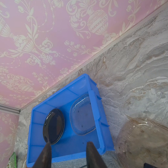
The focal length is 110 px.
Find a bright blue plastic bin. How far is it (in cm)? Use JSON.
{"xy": [59, 97], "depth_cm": 49.9}
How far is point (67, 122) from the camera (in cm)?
50.4
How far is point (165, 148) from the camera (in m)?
0.264
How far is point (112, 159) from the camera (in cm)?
33.1
